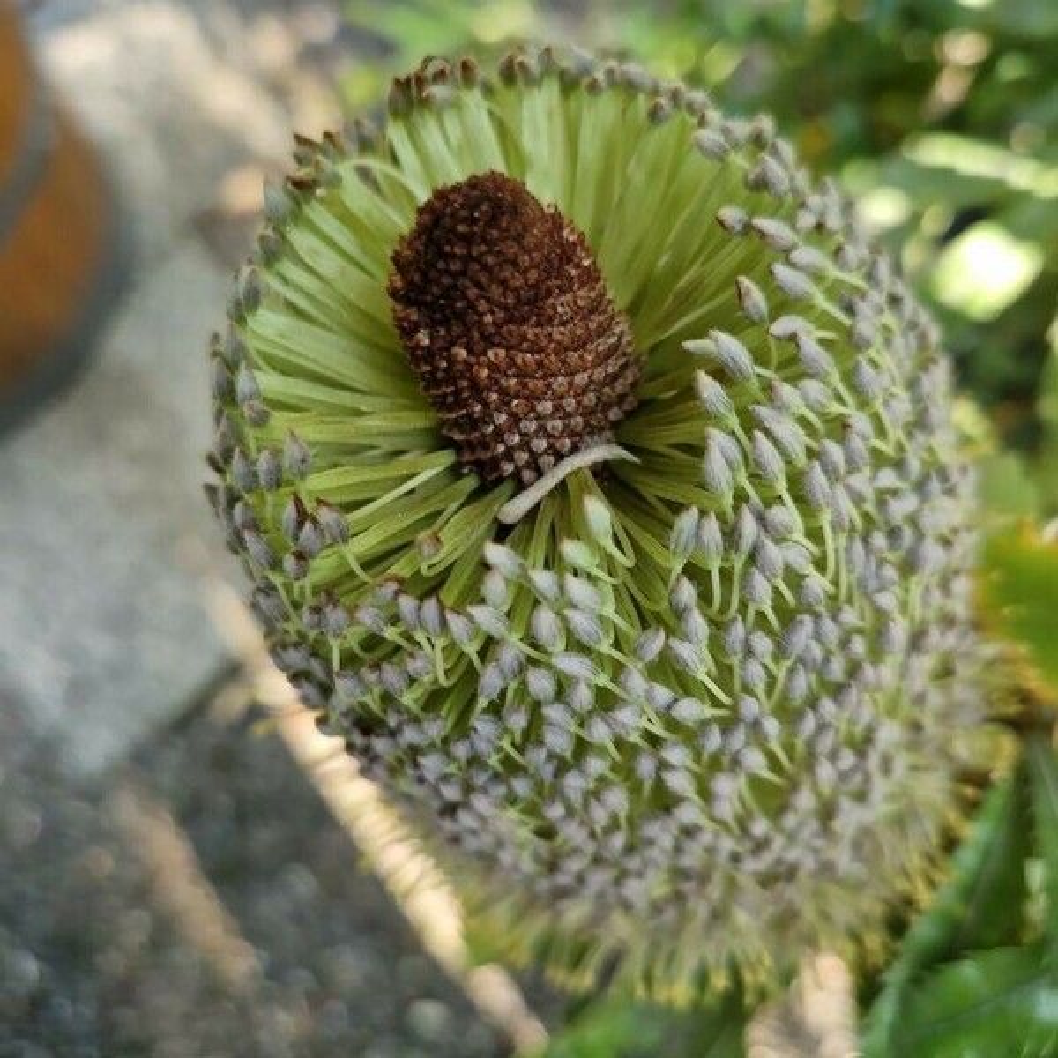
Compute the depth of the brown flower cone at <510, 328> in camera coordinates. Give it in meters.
It's 0.194 m away.
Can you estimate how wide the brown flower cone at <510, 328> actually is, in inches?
Something like 0.8 in.
